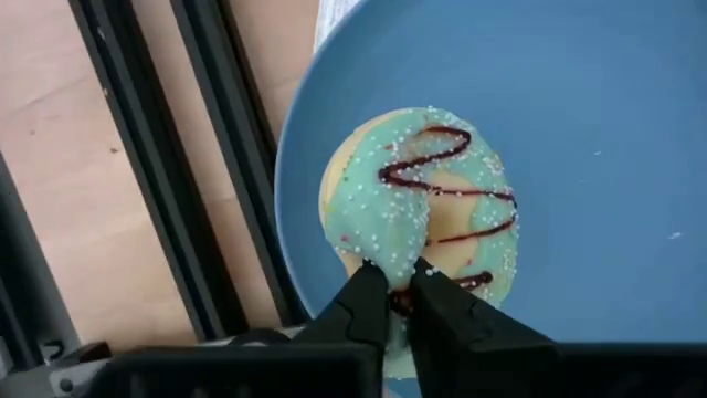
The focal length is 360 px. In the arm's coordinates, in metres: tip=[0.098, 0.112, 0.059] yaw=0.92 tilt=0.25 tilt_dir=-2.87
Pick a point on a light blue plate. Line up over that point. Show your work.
Light blue plate: at (572, 76)
Where the gripper would land: (406, 213)
Offset right in the picture ~ 0.067 m
Offset up in the picture ~ 0.062 m
Picture right, in the arm's axes = (cos(yaw), sin(yaw)) = (cos(0.92), sin(0.92)) = (0.606, 0.796)
Picture up, in the arm's axes = (-sin(yaw), cos(yaw)) = (-0.796, 0.606)
Move = offset right * picture right + offset up * picture up = 0.067 * (0.606, 0.796) + 0.062 * (-0.796, 0.606) = (-0.009, 0.091) m
Goal = tip + move = (0.098, 0.112) + (-0.009, 0.091) = (0.089, 0.203) m
Distance to move = sqrt((-0.009)**2 + 0.091**2) = 0.091 m
Lined up to begin with (within 0.02 m)? 0.091 >= 0.02, so no
